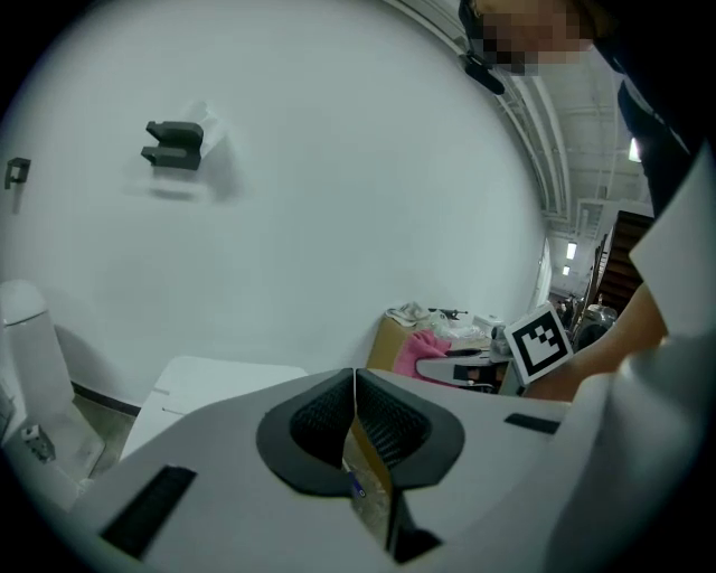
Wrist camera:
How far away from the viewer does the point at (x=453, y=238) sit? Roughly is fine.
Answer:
Estimated at 76cm.
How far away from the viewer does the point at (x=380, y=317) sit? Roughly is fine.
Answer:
Estimated at 68cm.
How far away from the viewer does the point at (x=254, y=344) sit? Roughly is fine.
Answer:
Estimated at 50cm.
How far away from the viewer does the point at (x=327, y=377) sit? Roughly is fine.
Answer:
Estimated at 9cm.
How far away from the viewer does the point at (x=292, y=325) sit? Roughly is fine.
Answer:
Estimated at 54cm.
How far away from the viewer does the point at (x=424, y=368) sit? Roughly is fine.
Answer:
Estimated at 20cm.
